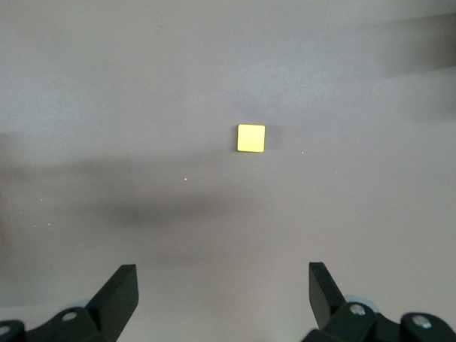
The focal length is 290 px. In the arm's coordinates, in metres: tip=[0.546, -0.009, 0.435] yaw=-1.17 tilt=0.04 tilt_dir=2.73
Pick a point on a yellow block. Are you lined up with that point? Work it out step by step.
Yellow block: at (250, 134)
Where the gripper would land: (241, 161)
Error right in the picture: about 0.018 m
Error up in the picture: about 0.054 m
Picture right, in the arm's axes = (cos(yaw), sin(yaw)) = (cos(-1.17), sin(-1.17)) = (0.390, -0.921)
Picture up, in the arm's axes = (-sin(yaw), cos(yaw)) = (0.921, 0.390)
Move = error right * picture right + error up * picture up = 0.018 * (0.390, -0.921) + 0.054 * (0.921, 0.390) = (0.057, 0.004) m
Target = tip + move = (0.546, -0.009) + (0.057, 0.004) = (0.603, -0.005) m
Distance to move = sqrt(0.057^2 + 0.004^2) = 0.057 m
Lined up (within 0.02 m)? 0.057 >= 0.02, so no
